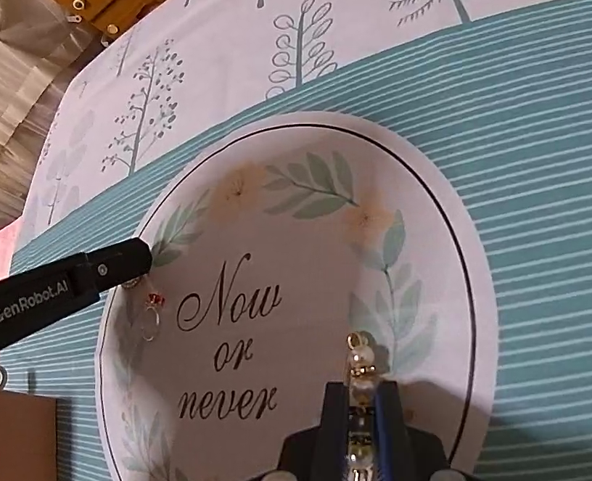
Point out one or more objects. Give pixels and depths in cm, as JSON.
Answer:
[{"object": "pearl clip", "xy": [360, 360], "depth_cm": 13.1}]

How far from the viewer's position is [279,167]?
18.4cm

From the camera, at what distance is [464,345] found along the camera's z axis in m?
0.116

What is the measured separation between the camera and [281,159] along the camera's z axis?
0.185 metres

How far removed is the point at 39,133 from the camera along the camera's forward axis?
4.198 ft

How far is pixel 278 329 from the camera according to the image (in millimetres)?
156

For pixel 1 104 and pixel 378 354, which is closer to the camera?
pixel 378 354

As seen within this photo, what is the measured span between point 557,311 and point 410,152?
0.074 meters

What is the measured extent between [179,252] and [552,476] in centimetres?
17.7

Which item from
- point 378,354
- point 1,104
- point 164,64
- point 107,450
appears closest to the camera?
point 378,354

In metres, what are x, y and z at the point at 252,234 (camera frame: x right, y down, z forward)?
(-0.018, -0.002, 0.179)

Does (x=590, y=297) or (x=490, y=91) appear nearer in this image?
(x=590, y=297)

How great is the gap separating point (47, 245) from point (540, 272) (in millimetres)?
343

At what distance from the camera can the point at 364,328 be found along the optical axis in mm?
136

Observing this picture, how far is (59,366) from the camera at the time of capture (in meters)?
0.250

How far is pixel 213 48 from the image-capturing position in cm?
26.1

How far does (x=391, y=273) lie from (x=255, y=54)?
15.7 centimetres

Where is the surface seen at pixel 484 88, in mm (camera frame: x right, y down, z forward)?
(65, -55, 140)
